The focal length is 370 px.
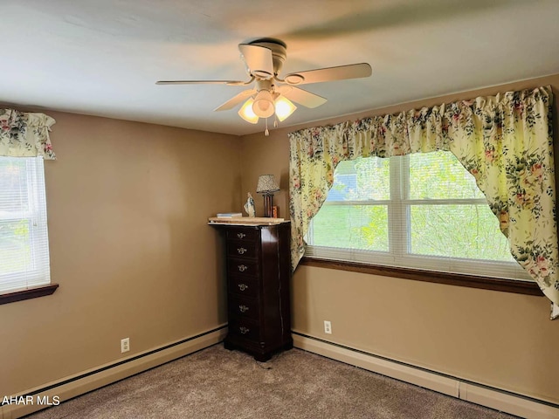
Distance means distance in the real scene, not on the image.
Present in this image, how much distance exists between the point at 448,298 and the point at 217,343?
2.36 m

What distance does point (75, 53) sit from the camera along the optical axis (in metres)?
1.77

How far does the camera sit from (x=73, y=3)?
1.31 m

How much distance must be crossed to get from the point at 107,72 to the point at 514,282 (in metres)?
2.86

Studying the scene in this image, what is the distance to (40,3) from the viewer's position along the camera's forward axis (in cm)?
130

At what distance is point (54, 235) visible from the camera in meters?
2.86

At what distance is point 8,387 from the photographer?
2.63m

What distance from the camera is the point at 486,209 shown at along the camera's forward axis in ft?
8.59

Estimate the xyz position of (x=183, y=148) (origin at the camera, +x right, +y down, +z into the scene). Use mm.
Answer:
(-959, -609, 3711)

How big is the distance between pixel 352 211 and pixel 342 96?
109cm

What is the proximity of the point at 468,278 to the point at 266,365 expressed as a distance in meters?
1.87

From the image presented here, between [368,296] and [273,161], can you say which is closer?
[368,296]

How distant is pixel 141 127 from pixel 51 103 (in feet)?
2.71

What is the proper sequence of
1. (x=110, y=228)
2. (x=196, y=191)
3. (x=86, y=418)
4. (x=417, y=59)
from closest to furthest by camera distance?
(x=417, y=59), (x=86, y=418), (x=110, y=228), (x=196, y=191)

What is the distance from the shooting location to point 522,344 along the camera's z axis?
251cm

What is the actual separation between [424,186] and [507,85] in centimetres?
87

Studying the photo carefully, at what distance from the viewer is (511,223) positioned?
2447 millimetres

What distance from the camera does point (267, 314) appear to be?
11.5 feet

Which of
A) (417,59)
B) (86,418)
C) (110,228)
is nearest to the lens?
(417,59)

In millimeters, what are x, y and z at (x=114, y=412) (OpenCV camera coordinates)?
(-1192, 1471, 2680)

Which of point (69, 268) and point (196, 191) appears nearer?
point (69, 268)

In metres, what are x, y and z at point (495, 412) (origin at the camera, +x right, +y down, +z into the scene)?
(1.49, 1.40, 2.55)

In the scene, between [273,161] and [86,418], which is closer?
[86,418]
